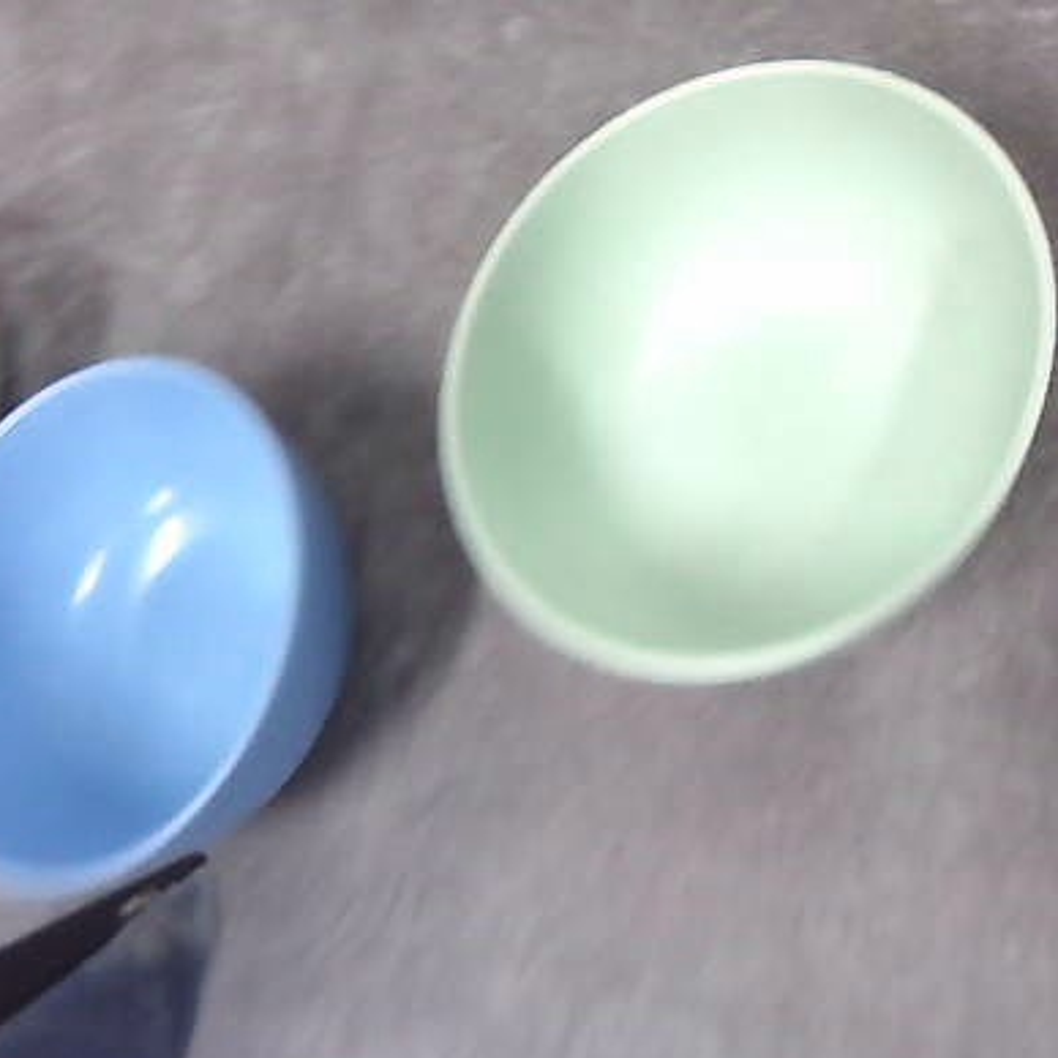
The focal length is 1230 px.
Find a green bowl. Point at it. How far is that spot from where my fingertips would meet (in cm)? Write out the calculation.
Where the fingertips would meet: pixel (650, 887), depth ≈ 13.4 cm
Green bowl: pixel (745, 369), depth ≈ 31.7 cm
Forward = object depth - fingertip depth = 31.7 - 13.4 = 18.3 cm
Right of the fingertips ≈ 2.4 cm
Down from the fingertips ≈ -9.8 cm
Distance = √(forward² + right² + down²) = √(18.3² + 2.4² + (-9.8)²) = 20.9 cm
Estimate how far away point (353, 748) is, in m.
0.344
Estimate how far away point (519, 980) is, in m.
0.309
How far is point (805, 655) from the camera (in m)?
0.238
